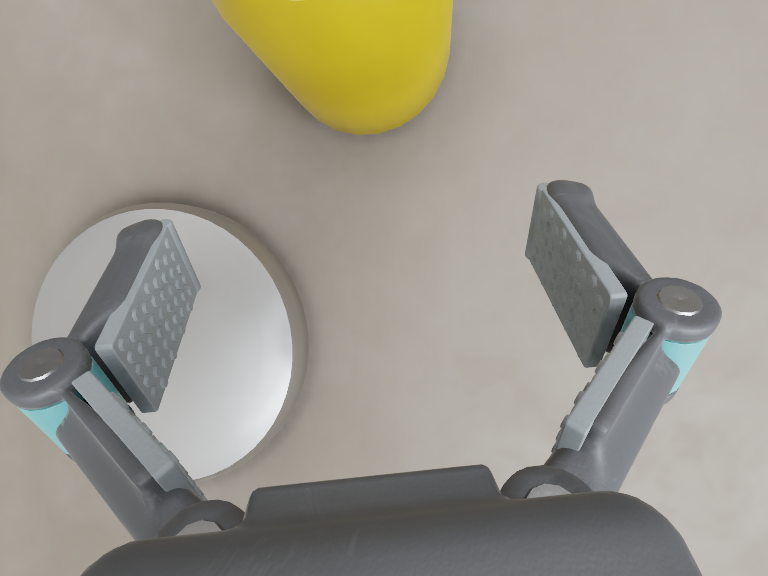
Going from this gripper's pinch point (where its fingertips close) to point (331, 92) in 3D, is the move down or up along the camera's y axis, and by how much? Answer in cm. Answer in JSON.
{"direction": "up", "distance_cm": 6.3}

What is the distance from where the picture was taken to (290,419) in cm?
27.8

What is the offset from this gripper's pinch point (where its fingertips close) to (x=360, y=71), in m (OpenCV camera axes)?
(-0.002, -0.064, 0.039)

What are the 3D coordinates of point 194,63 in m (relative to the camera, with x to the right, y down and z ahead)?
(-0.106, -0.126, 0.269)

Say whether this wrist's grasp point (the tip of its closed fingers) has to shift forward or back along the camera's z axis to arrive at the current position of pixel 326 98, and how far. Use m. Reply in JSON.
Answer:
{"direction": "forward", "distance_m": 0.067}

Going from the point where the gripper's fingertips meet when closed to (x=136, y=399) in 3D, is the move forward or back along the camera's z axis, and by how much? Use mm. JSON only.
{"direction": "back", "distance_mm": 29}

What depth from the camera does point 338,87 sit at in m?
0.187

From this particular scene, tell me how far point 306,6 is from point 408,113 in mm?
109

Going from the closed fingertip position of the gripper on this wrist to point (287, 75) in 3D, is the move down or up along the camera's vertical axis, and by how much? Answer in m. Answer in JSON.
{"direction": "up", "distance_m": 0.067}

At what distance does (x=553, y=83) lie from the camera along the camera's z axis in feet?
0.816

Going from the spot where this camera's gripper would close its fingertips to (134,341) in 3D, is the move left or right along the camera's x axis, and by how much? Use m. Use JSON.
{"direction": "left", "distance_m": 0.046}

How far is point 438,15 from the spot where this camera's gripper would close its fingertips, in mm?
98

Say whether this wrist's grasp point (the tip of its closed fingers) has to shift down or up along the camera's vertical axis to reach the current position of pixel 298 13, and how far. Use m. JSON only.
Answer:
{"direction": "up", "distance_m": 0.068}

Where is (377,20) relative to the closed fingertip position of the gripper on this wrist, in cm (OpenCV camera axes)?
(0.5, -7.0, 1.6)

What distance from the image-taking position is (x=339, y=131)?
263mm

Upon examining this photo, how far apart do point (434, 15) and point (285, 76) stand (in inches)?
2.42

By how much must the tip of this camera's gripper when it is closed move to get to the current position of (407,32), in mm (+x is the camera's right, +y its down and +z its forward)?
(15, -71, 26)

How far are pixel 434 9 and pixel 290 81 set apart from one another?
2.50 inches

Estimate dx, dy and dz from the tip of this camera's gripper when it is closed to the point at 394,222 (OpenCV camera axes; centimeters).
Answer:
(1.3, -2.1, 12.7)

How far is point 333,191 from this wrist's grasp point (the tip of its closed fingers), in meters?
0.137
